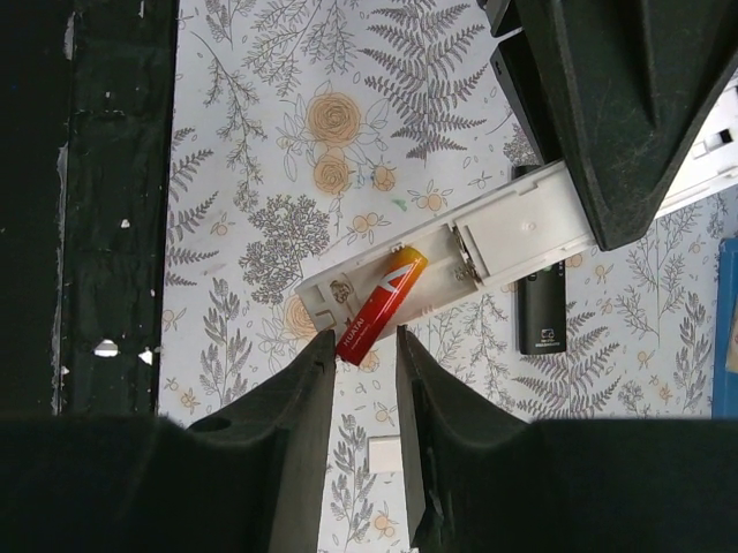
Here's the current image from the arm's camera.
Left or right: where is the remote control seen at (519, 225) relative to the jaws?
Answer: Right.
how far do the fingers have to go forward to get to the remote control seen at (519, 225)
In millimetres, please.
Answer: ~24 mm.
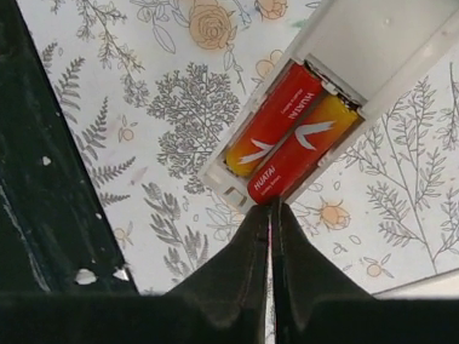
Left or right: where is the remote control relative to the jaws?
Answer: Right.
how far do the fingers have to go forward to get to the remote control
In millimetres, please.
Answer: ~6 mm.
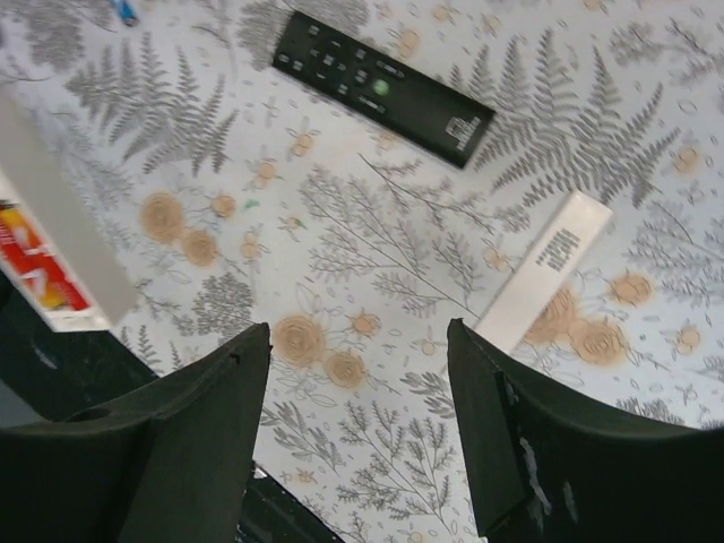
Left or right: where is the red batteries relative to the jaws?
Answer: Left.
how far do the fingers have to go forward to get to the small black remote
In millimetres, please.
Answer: ~191 mm.
